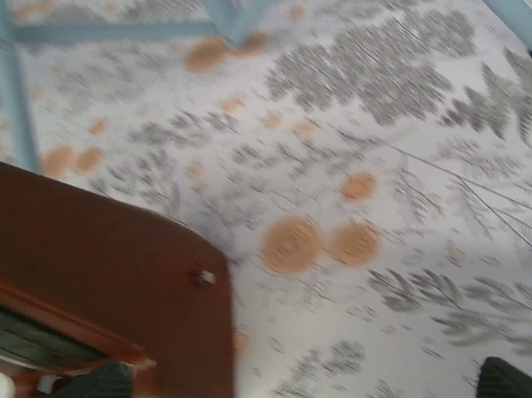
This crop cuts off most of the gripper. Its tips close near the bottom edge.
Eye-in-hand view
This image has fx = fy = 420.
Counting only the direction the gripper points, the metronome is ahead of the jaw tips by 5.2 cm.
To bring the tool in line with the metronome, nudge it left.
